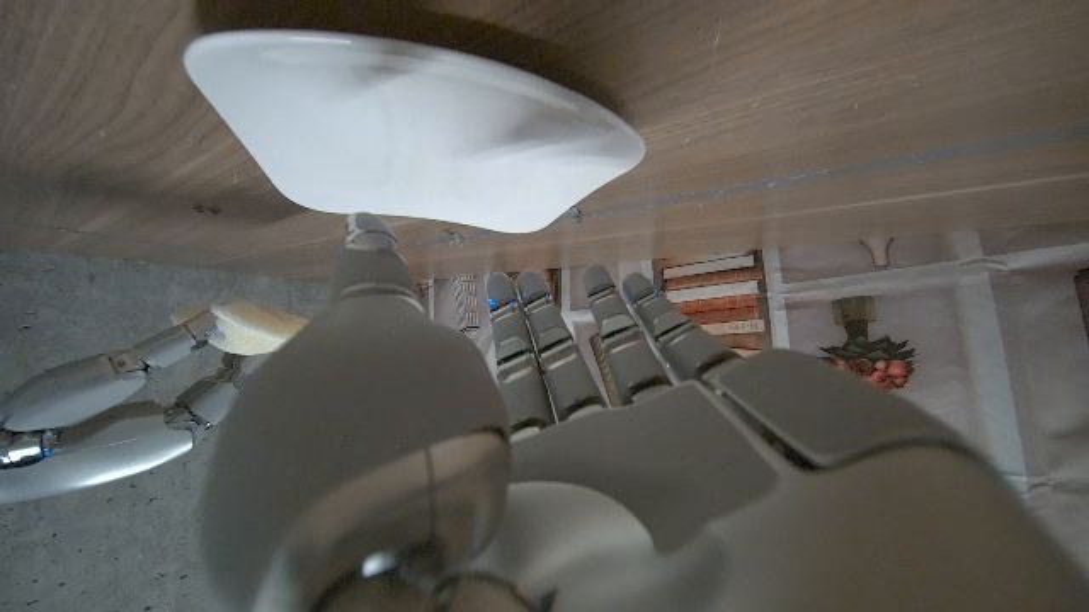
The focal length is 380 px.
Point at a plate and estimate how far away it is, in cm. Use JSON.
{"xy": [409, 126], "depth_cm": 18.7}
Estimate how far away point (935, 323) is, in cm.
42.5
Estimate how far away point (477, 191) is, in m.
0.266
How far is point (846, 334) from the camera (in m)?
0.468
